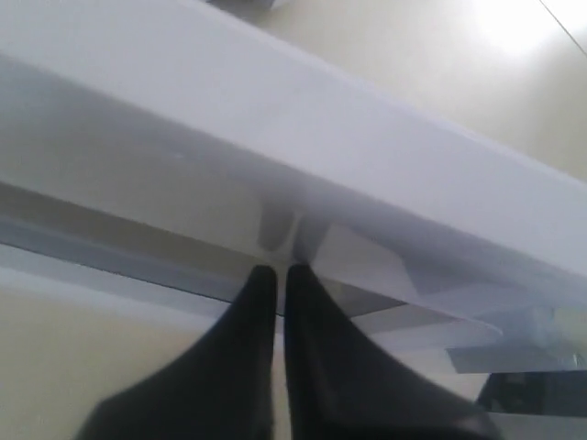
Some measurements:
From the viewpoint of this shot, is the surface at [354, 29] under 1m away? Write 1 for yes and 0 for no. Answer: 1
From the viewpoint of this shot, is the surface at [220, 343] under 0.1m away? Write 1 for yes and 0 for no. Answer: 1
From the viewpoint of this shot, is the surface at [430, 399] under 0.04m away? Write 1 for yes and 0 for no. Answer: 0
